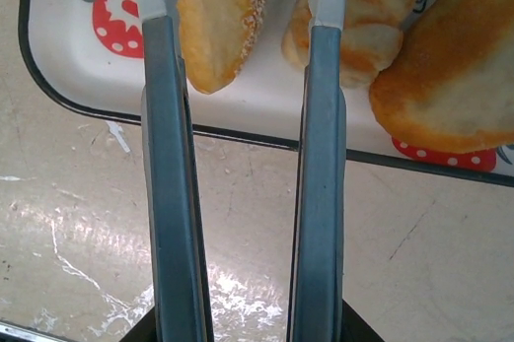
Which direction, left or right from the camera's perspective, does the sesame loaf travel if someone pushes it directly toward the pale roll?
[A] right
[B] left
A

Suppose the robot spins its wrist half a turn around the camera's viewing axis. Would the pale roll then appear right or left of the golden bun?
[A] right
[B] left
A

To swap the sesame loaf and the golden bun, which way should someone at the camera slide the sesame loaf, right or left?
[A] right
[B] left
A

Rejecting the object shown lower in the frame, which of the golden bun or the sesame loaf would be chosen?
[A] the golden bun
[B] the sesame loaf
B

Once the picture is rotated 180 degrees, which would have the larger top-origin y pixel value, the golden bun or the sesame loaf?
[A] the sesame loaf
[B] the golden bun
A

